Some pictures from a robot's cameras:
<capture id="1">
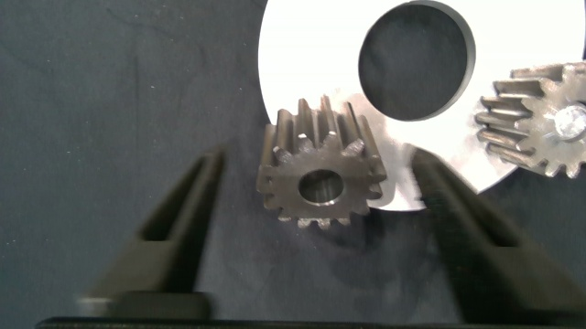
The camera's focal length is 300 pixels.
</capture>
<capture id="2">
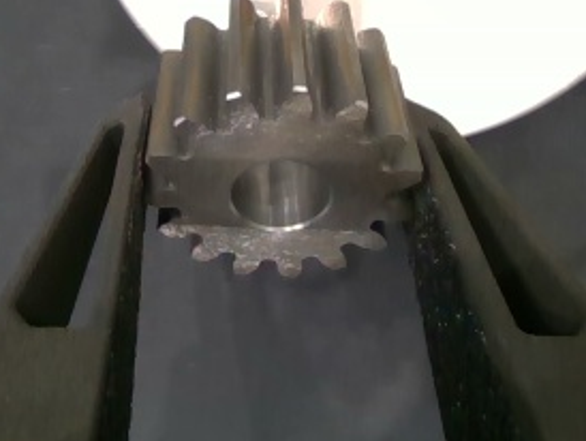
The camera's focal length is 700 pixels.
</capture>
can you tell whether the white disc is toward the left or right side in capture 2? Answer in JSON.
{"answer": "right"}
